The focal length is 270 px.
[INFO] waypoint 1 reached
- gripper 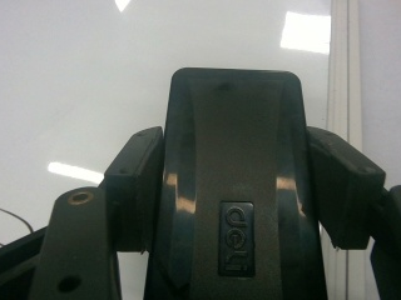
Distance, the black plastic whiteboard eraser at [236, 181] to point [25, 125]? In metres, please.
Approx. 0.134 m.

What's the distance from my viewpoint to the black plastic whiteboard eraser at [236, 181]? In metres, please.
Approx. 0.081 m.

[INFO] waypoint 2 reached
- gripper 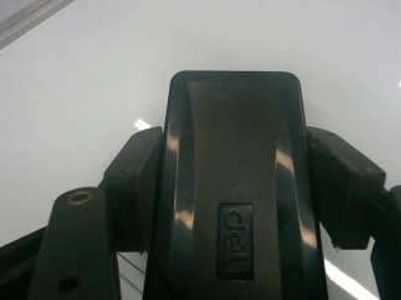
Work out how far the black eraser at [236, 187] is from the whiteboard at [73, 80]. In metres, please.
Approx. 0.127 m.

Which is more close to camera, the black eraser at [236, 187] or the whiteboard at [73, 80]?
The black eraser.

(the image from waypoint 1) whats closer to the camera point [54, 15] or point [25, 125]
Point [25, 125].

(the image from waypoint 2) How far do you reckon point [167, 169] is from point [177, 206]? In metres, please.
Approx. 0.013 m.

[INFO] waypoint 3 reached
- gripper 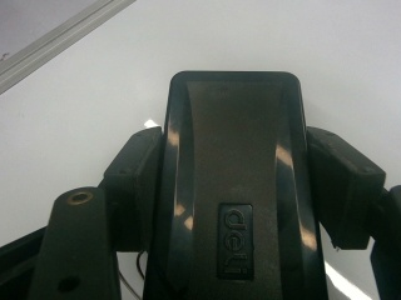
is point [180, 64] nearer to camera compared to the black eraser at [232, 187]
No.

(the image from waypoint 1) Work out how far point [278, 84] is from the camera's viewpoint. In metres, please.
Approx. 0.096 m.

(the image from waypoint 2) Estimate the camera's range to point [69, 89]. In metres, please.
Approx. 0.158 m.

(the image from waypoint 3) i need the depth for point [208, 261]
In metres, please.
Approx. 0.071 m.

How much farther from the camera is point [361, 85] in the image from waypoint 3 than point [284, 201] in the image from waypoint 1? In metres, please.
0.075 m.

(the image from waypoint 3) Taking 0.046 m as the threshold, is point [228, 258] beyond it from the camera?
Yes.

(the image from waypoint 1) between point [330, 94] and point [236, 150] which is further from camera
Point [330, 94].

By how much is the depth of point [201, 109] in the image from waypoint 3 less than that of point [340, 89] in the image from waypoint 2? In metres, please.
0.056 m.

